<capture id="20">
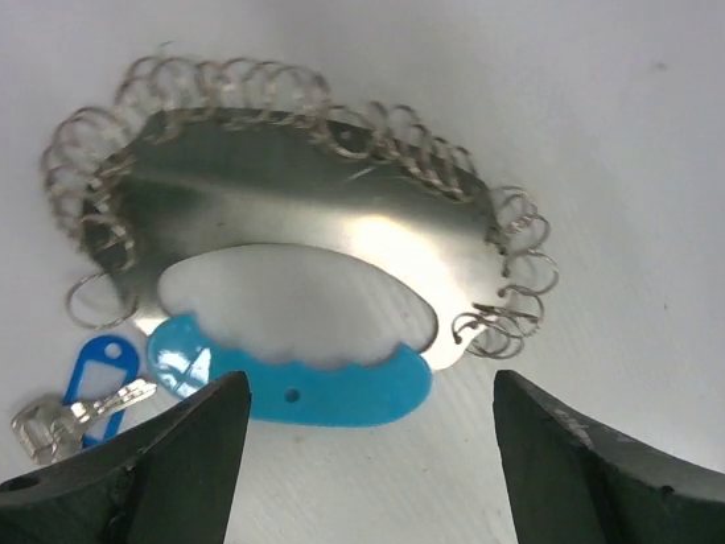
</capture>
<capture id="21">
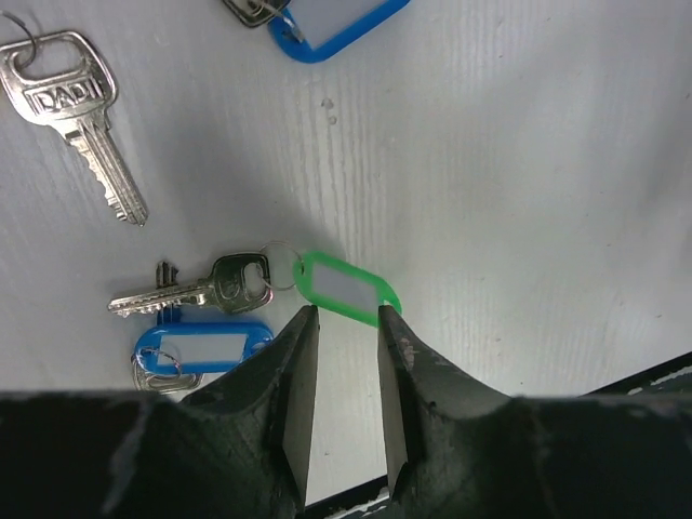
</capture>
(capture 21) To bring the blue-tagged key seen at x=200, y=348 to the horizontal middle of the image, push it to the right.
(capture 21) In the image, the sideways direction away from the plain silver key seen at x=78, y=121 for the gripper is right.
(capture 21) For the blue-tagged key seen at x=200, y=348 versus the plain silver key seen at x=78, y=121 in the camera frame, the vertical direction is down.
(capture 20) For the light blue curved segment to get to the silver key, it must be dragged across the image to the left.
